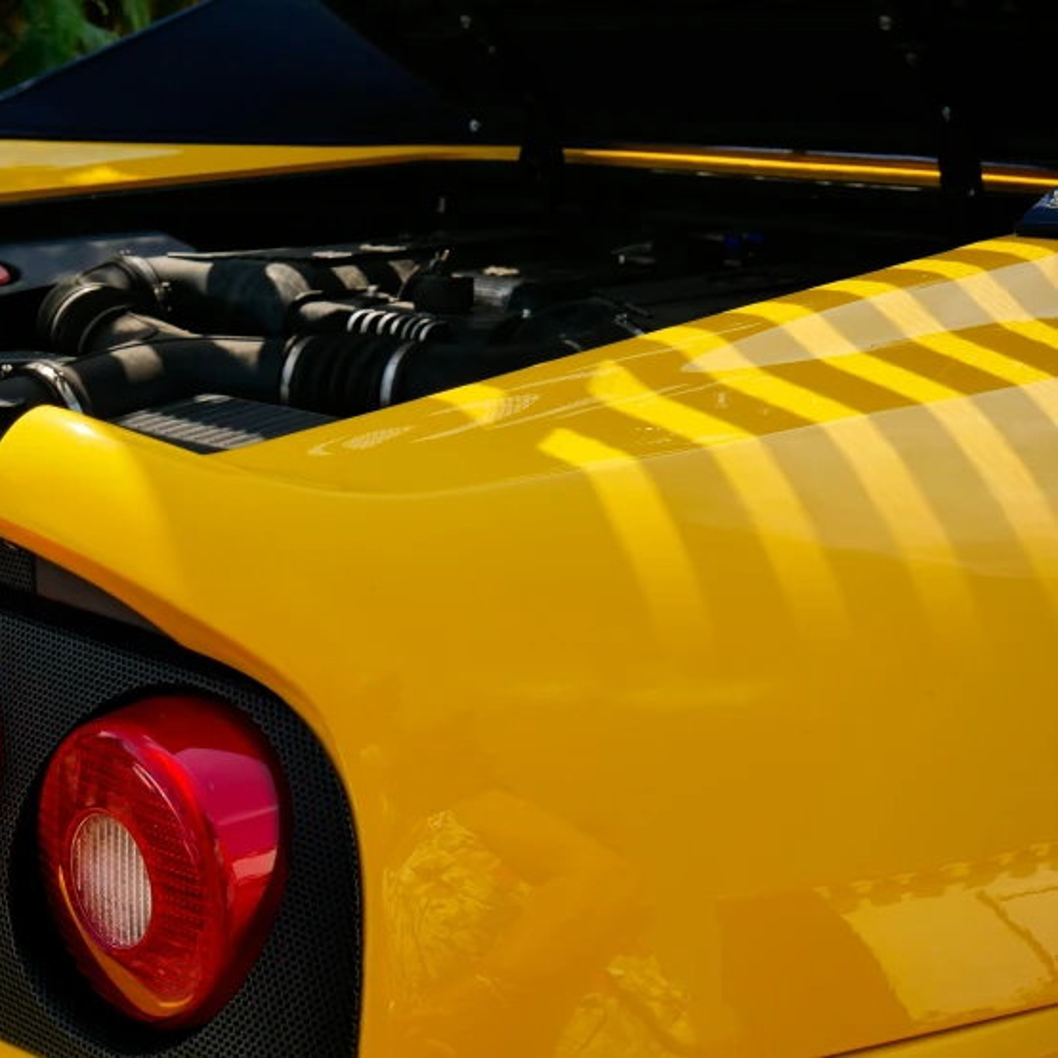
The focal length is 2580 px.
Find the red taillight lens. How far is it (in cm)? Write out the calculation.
Location: (163, 854)
Edges: (163, 701), (167, 1022)
Apparent size = √((167 - 163)² + (1022 - 701)²) = 321 px
Actual size ≈ 14.5 cm
Distance = focal length × actual size / apparent size = 2580 × 14.5 / 321 = 116.5 cm
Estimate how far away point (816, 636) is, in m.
1.142
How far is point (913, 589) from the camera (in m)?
1.170
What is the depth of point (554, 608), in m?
1.121
